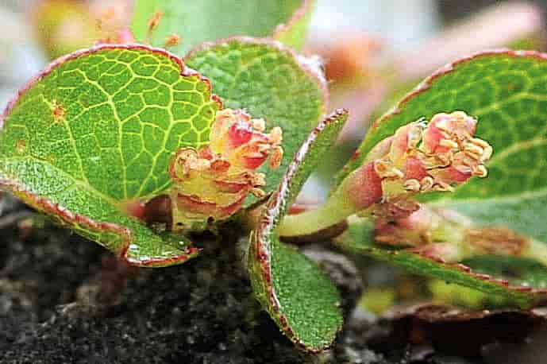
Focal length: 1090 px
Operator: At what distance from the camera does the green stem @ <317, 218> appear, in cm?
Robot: Looking through the camera, the green stem @ <317, 218> is about 6.8 centimeters away.
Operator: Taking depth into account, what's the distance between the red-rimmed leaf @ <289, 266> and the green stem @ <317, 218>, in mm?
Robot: Between the red-rimmed leaf @ <289, 266> and the green stem @ <317, 218>, the distance is 4 millimeters.
